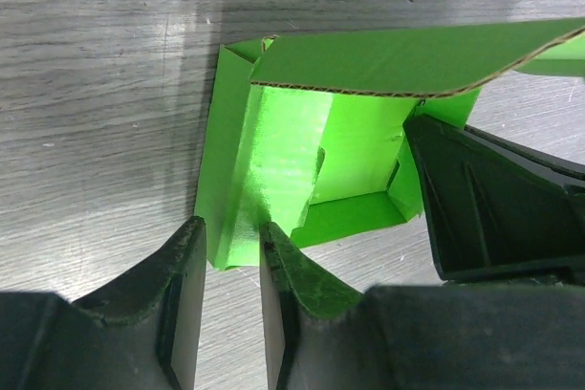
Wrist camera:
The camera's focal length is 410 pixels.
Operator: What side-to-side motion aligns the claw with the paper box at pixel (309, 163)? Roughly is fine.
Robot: 3 cm right
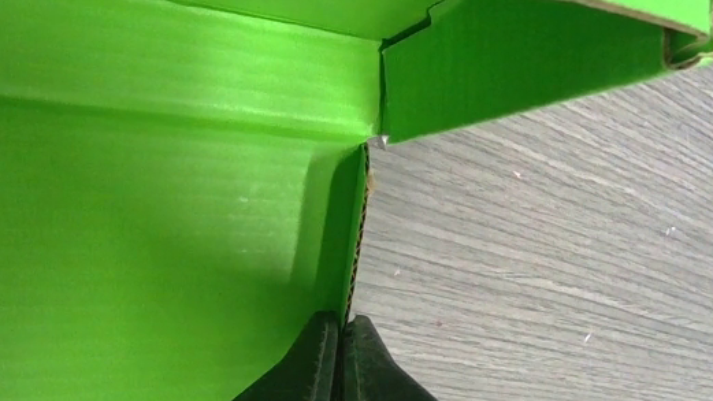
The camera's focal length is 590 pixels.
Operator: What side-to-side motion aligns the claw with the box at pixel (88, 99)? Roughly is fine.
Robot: 5 cm left
